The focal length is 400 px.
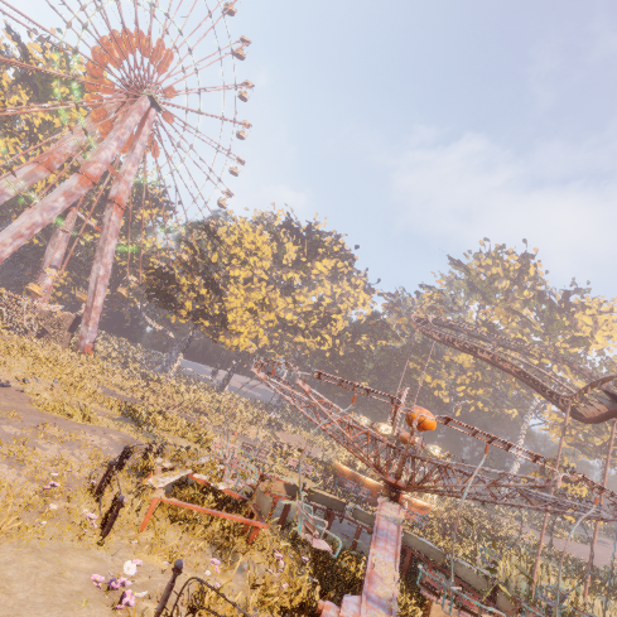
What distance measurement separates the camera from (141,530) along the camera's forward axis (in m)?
7.73

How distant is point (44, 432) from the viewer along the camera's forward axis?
35.3 ft

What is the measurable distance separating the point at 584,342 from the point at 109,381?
58215 mm

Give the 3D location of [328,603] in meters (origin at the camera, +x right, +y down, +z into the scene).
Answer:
(0.32, 4.66, 6.58)

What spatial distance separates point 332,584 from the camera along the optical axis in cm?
865

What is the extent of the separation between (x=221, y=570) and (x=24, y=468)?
14.7ft

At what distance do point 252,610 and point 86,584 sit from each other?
2697 millimetres

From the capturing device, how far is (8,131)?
178 ft

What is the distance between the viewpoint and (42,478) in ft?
26.8

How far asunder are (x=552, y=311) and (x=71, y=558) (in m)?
65.5

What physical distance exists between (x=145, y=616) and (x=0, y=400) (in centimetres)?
1208

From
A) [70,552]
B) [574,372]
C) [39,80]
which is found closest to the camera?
[70,552]

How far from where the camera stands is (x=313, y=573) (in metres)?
9.50

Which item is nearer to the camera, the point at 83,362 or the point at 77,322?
the point at 83,362

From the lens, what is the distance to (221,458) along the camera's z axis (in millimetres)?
10884

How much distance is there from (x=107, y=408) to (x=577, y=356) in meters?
60.0

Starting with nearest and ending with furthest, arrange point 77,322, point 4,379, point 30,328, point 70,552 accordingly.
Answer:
point 70,552
point 4,379
point 30,328
point 77,322

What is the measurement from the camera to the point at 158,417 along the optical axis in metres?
21.9

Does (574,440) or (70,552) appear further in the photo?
(574,440)

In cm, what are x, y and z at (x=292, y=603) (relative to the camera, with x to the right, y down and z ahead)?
(-27, 496, 701)

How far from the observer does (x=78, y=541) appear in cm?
629

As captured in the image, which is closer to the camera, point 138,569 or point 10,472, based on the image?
point 138,569

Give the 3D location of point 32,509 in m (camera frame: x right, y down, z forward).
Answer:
(-4.43, 3.20, 6.62)
